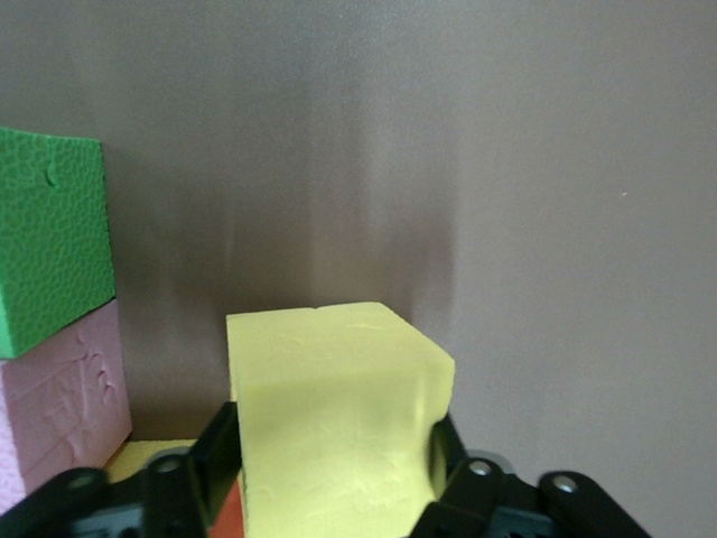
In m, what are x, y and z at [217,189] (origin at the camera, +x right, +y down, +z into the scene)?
(-0.055, -0.032, 0.165)

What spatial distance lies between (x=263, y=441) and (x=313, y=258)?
0.250 feet

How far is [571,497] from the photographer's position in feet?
0.322

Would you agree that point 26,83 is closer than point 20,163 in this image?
No

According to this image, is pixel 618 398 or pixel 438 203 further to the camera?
pixel 618 398

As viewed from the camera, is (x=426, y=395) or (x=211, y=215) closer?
(x=426, y=395)

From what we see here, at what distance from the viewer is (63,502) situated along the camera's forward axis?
0.096 meters

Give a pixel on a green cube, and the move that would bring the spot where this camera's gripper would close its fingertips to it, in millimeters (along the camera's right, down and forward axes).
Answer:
(48, 234), offset (-83, -74, -36)

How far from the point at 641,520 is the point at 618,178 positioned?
0.568 ft

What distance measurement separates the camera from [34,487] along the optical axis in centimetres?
12.5

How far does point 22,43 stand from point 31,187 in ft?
0.217

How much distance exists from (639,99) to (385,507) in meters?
0.178

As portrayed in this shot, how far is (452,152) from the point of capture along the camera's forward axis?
6.64 inches

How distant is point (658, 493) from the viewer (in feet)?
0.706

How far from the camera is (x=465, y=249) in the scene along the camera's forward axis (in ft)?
0.584

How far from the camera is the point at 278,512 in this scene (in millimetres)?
125

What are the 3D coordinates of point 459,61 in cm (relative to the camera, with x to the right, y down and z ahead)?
(3.6, -7.9, 16.1)

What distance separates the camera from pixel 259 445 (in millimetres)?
119
